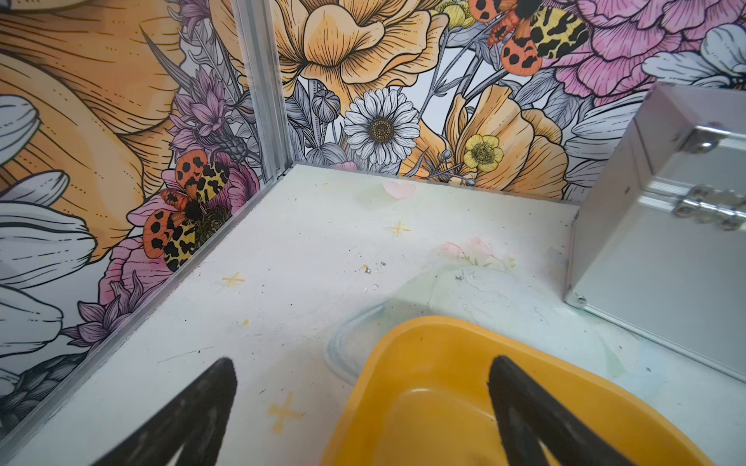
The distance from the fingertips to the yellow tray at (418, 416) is 116 millimeters.
